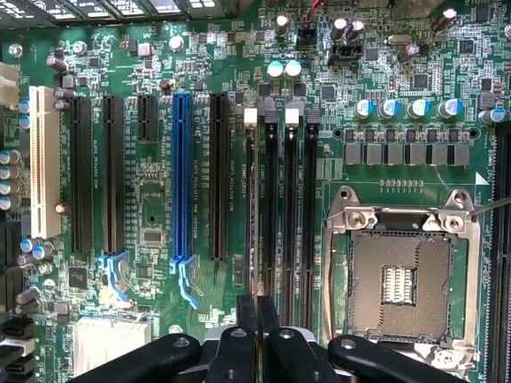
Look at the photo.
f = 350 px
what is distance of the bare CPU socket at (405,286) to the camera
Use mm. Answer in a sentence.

Measured from the camera, the bare CPU socket at (405,286) is 182 millimetres away.

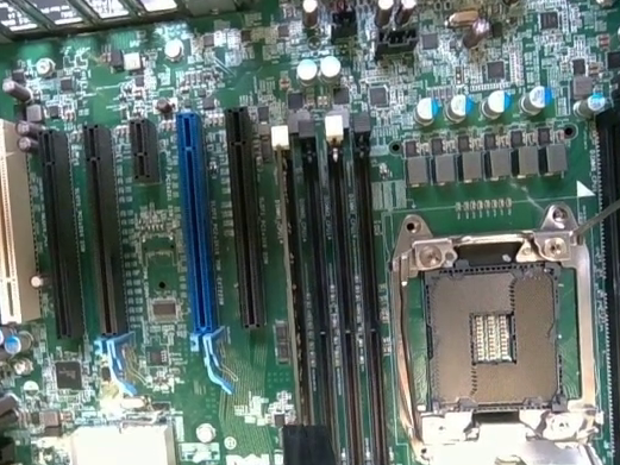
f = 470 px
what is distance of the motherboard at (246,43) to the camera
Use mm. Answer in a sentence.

Measured from the camera, the motherboard at (246,43) is 196 millimetres away.

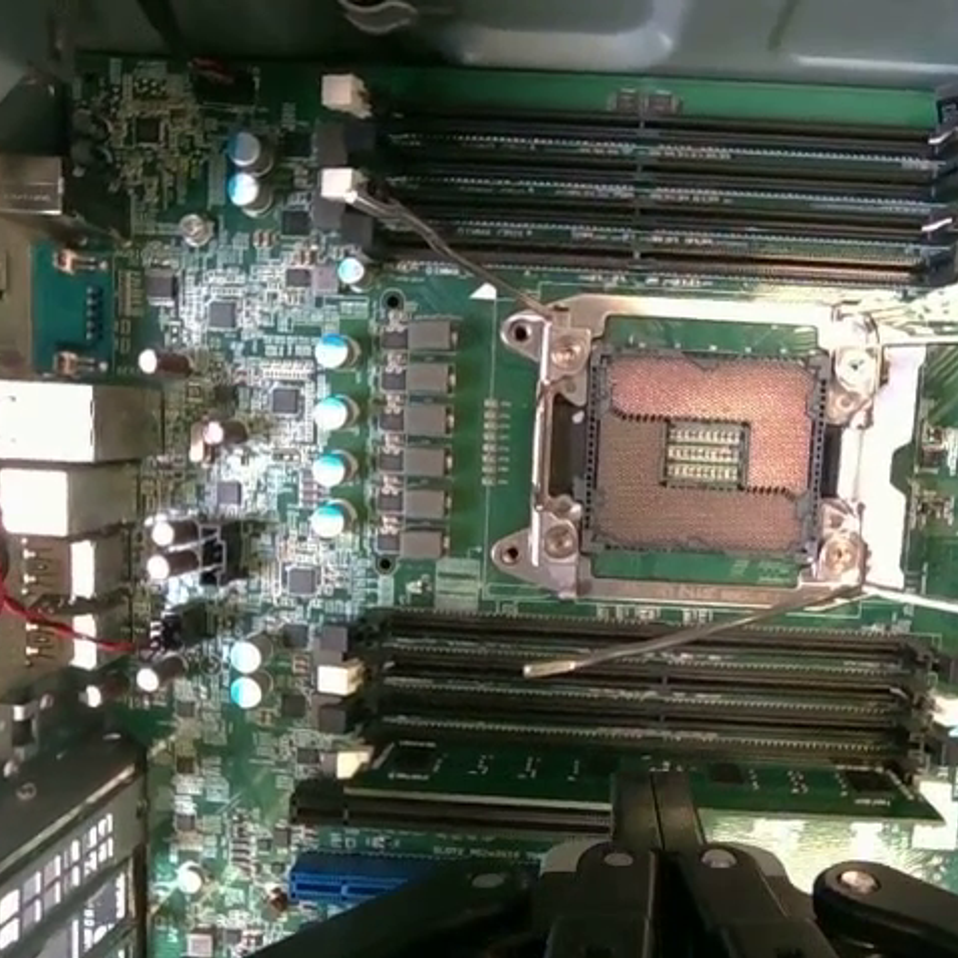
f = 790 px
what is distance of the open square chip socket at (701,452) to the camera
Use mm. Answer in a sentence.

Measured from the camera, the open square chip socket at (701,452) is 200 millimetres away.

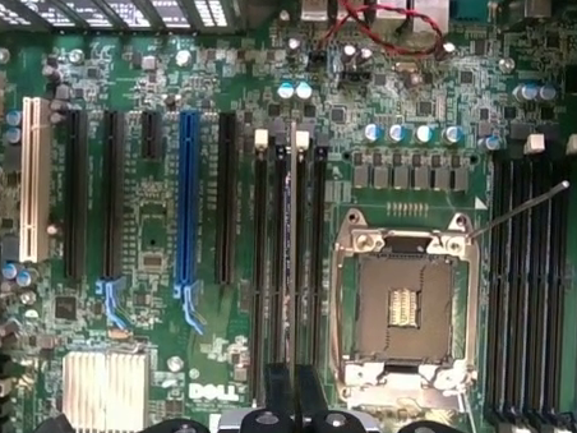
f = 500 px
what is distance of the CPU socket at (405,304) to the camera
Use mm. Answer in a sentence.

Measured from the camera, the CPU socket at (405,304) is 267 millimetres away.

